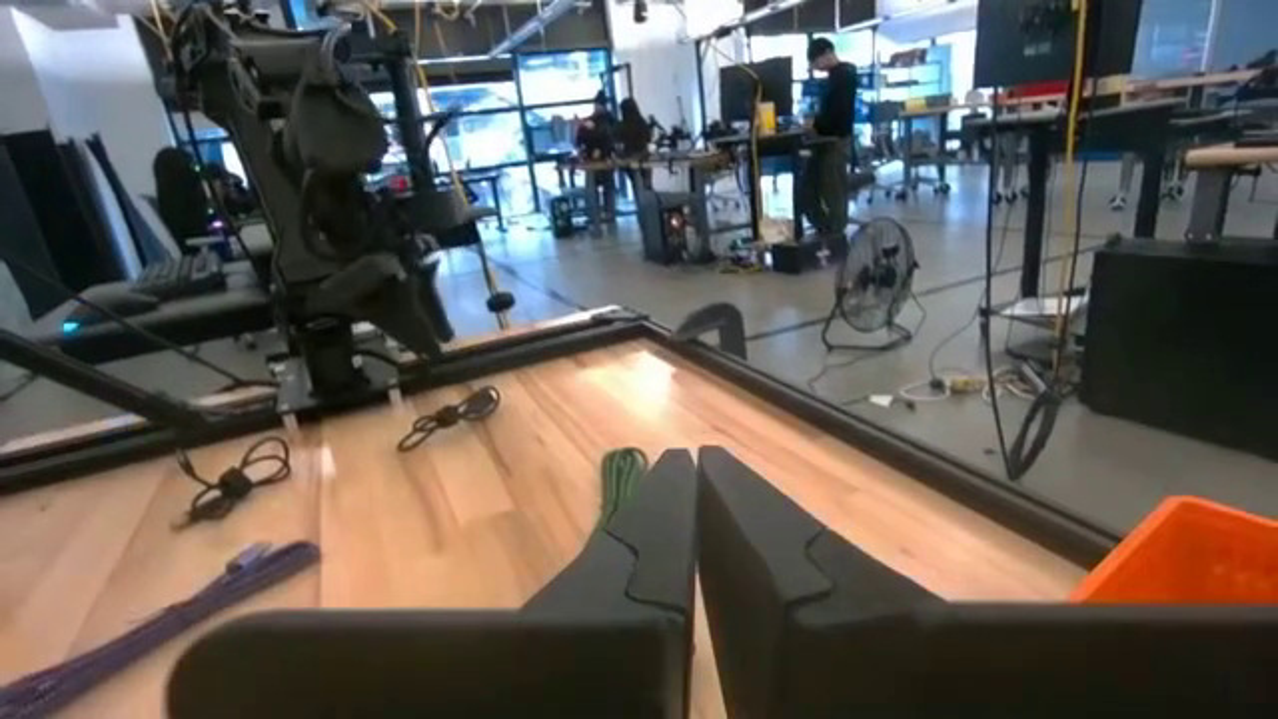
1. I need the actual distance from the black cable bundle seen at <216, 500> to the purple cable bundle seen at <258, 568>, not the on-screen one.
14.5 cm
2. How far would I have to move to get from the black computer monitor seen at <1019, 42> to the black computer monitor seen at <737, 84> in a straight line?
234.8 cm
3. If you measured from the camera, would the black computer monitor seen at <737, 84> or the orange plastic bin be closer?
the orange plastic bin
